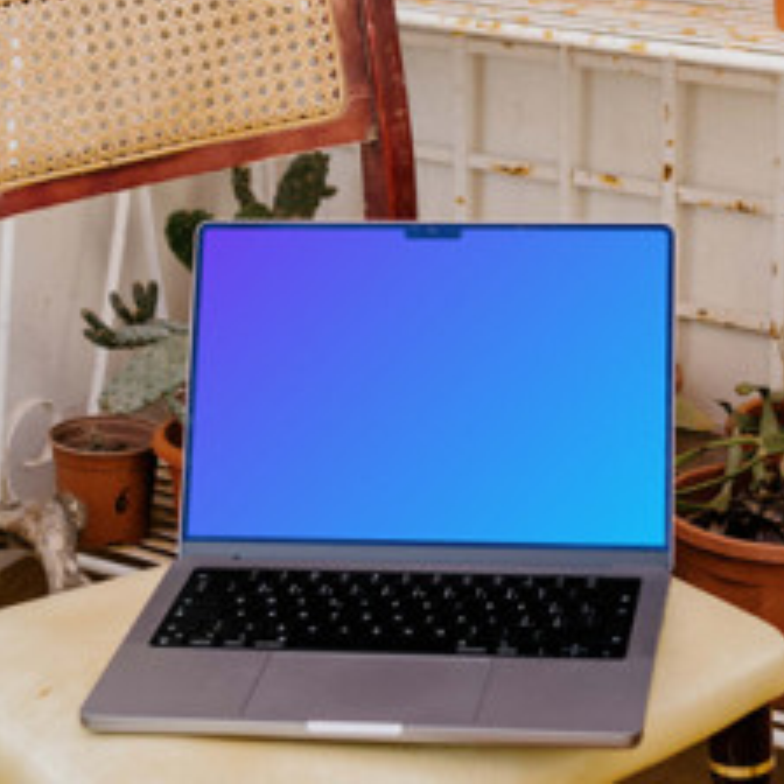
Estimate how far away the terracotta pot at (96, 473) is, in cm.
253.9
